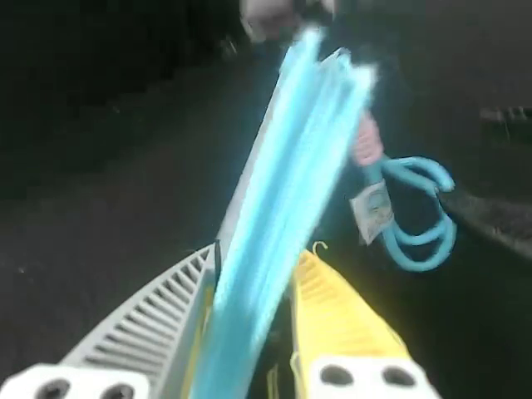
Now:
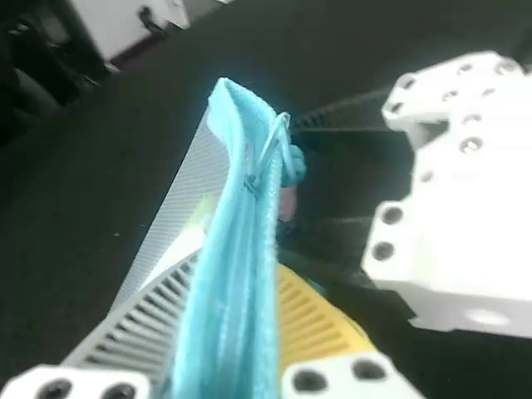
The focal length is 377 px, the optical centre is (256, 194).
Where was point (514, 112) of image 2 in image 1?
out of view
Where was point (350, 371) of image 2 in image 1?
on the gripper
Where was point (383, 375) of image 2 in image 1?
on the gripper
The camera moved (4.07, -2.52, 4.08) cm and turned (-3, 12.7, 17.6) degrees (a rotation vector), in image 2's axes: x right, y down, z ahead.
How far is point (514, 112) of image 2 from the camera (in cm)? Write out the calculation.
Same point in image 1: out of view, so can't triangulate
Estimated depth ≈ 10.4 cm
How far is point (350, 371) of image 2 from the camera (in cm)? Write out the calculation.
Same point in image 1: it moves with the camera, so can't triangulate
Estimated depth ≈ 7.4 cm
